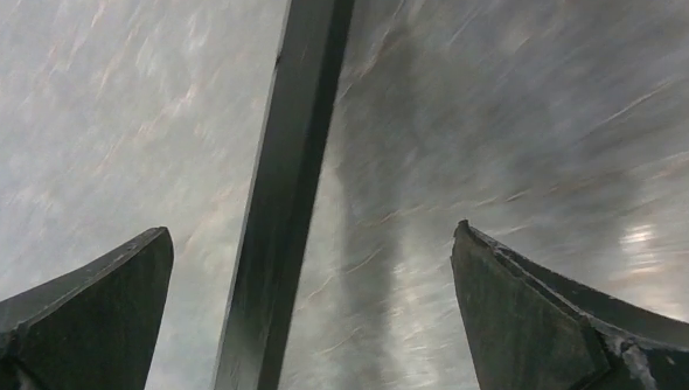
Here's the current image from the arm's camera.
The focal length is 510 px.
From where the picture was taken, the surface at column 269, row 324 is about 161 mm away.
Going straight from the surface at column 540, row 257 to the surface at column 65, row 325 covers 151 mm.
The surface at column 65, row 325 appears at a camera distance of 84 mm.
